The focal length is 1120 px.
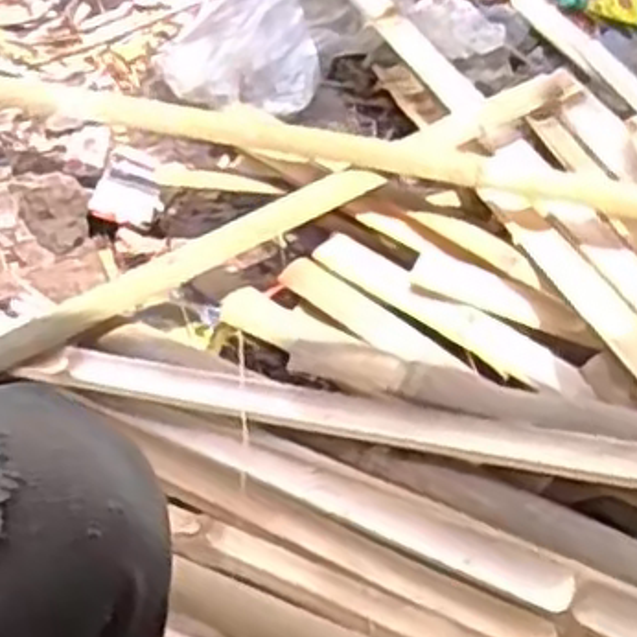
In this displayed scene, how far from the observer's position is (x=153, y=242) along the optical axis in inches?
41.45

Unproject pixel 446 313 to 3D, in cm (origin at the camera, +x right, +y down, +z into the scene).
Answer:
(10.9, -0.4, 98.1)

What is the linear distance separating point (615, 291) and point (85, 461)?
0.69 metres

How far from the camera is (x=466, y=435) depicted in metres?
0.85

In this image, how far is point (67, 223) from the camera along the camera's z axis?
1053mm

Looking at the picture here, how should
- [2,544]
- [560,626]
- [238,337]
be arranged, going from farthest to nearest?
[238,337]
[560,626]
[2,544]

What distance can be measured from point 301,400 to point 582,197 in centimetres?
31.8

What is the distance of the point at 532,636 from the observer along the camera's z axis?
0.78 meters

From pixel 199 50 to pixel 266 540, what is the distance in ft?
1.89

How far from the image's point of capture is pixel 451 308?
38.56 inches

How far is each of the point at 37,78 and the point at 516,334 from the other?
0.59 meters

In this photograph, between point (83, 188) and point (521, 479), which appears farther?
point (83, 188)

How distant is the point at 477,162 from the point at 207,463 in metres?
0.37

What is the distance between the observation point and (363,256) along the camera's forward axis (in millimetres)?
1024

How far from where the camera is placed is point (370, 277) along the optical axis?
1.01m

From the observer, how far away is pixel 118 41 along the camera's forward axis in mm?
1245

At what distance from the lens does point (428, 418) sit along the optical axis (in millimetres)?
859

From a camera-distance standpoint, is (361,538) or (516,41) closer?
(361,538)

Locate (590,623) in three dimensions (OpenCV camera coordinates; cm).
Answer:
(18.1, 20.5, 77.9)

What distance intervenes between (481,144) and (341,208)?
0.15 metres

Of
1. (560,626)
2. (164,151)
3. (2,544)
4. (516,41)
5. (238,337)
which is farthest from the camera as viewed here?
(516,41)

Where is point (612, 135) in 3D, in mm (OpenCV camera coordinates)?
(280, -176, 1104)

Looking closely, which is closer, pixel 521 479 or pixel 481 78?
pixel 521 479
